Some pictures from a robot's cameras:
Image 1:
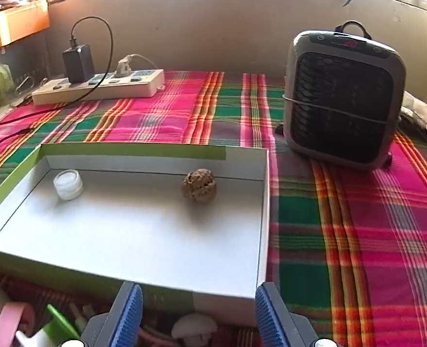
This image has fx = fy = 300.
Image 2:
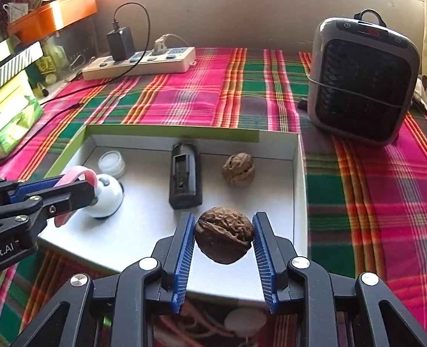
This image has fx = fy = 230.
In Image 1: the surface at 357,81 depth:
9.4 inches
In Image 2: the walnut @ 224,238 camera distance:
4.2 inches
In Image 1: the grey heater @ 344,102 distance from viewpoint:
10.1 inches
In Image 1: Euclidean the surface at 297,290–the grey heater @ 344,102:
6.9 inches
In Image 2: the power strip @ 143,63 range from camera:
15.4 inches
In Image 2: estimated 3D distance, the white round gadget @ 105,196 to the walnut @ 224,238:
5.3 inches
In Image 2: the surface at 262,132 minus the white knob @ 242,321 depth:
3.4 inches
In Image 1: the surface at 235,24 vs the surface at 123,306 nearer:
the surface at 123,306
